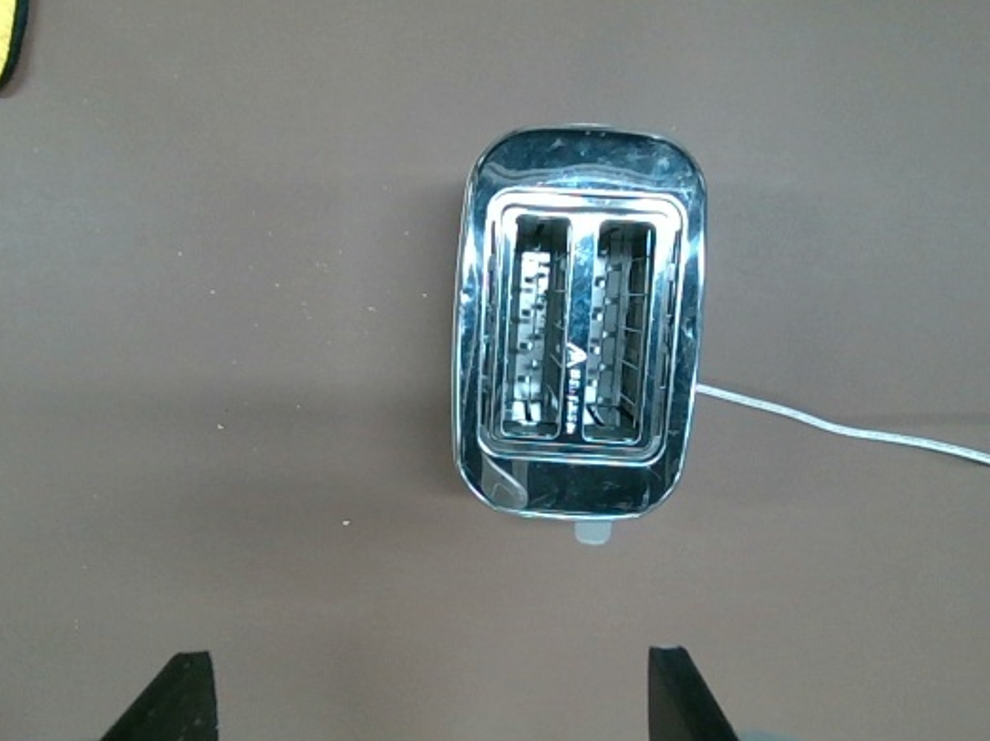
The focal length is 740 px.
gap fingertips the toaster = 32.1 cm
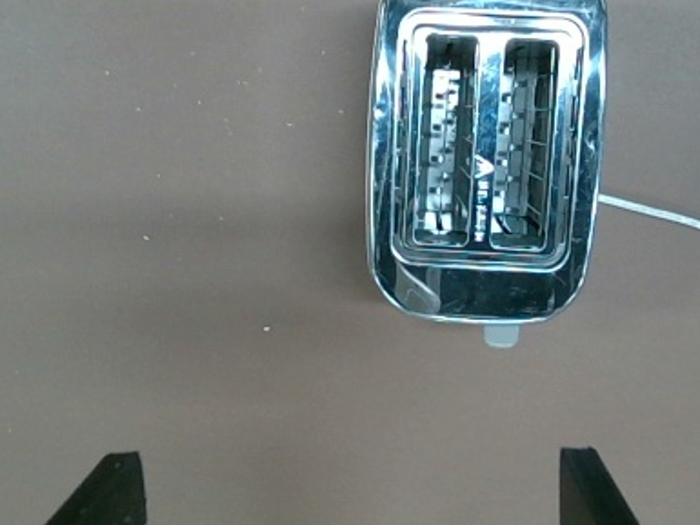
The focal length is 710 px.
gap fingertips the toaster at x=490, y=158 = 32.3 cm
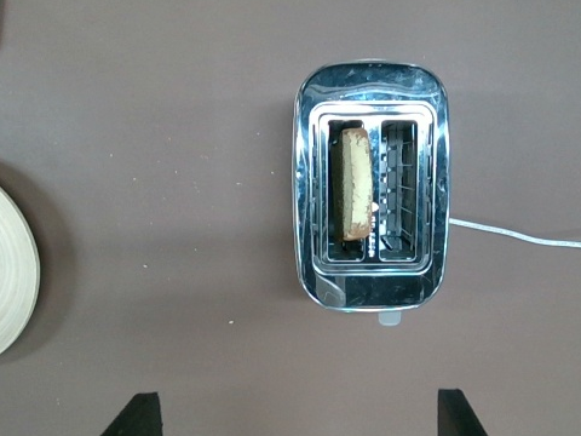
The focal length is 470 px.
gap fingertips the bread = 26.8 cm
